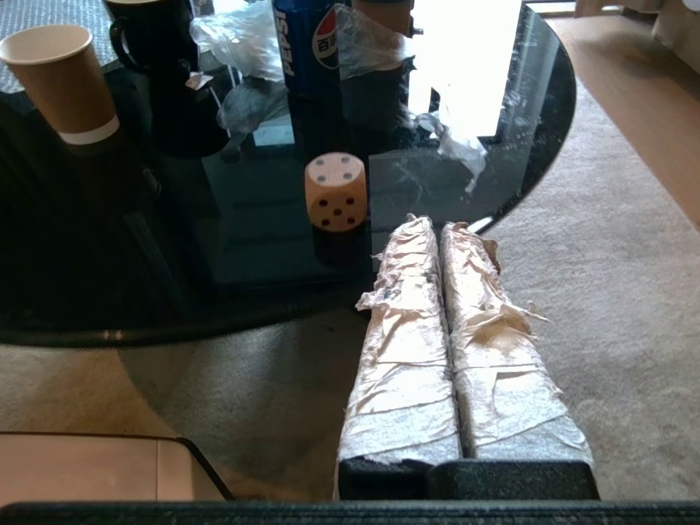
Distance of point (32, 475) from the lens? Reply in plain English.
Point (32, 475) lies at roughly 479 mm from the camera.
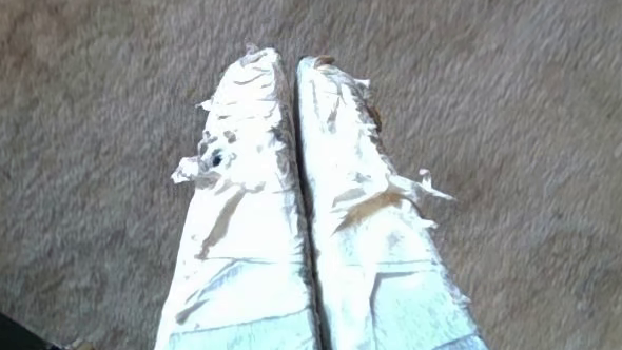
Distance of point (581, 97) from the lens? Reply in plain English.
Point (581, 97) lies at roughly 610 mm from the camera.
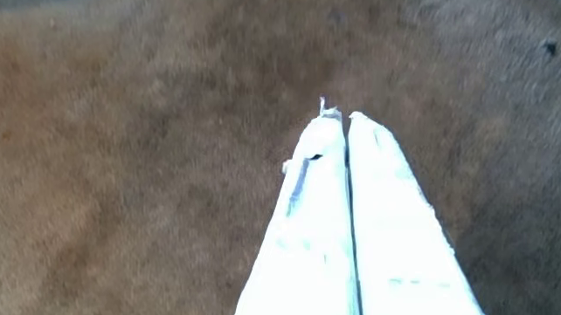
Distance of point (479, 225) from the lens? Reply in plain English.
Point (479, 225) lies at roughly 591 mm from the camera.
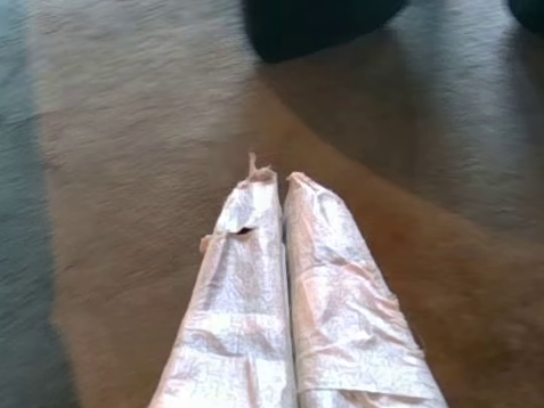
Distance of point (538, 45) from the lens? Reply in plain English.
Point (538, 45) lies at roughly 1063 mm from the camera.
